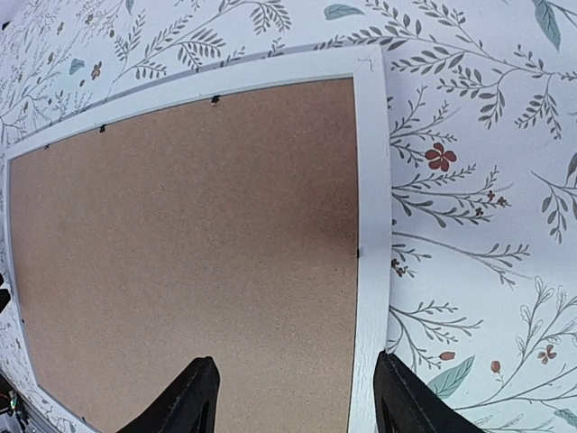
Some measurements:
From the camera, how far is the surface at x=195, y=133, in centimetres? 16.8 centimetres
Tell me the distance from the camera to the surface at x=235, y=247. Answer in centimetres. 16.2 centimetres
Determine the distance from the surface at x=279, y=81 to the surface at x=276, y=198. Answer in centimetres. 6.0 centimetres
How far is it from the surface at x=195, y=133 over to the surface at x=407, y=65, in centimetres? 12.3 centimetres
Say the depth of the surface at x=433, y=334. Answer in centimetres. 13.9 centimetres
I'd like to know the distance between the surface at x=433, y=334 and the surface at x=235, y=247. Answer in centimetres. 11.4 centimetres
